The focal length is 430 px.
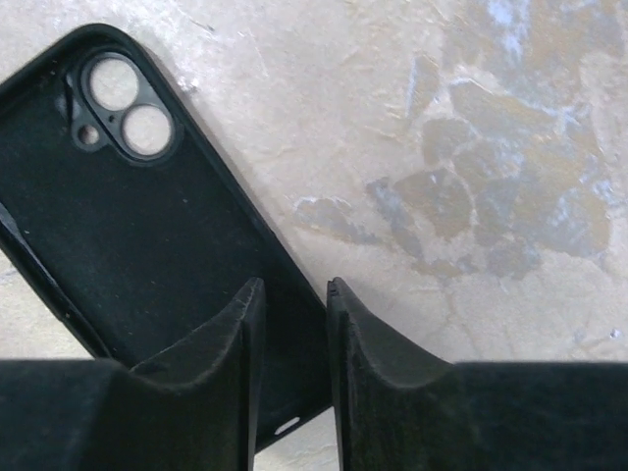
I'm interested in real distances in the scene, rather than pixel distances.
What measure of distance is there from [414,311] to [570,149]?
0.257 feet

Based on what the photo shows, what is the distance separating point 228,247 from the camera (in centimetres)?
14.9

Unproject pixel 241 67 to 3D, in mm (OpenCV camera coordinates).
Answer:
(-24, -55, 139)

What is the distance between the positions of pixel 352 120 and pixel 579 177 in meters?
0.083

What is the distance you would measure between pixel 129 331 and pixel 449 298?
11.9cm

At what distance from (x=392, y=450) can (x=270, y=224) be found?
10.2 centimetres

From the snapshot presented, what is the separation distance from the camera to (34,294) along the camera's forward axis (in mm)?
152

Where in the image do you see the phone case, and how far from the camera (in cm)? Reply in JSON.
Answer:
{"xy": [122, 226], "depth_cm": 14.6}

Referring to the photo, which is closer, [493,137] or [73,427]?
[73,427]

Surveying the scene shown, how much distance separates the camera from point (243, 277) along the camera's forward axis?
15.1 cm

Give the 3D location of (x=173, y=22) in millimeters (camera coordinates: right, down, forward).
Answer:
(-45, -68, 135)

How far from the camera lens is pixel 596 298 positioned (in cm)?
16.2

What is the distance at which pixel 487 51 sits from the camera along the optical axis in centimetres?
14.2

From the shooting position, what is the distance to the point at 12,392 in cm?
3.2

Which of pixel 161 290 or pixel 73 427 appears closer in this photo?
pixel 73 427

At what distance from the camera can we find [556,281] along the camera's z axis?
0.160m

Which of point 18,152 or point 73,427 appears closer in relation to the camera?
point 73,427

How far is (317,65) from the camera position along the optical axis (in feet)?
0.460
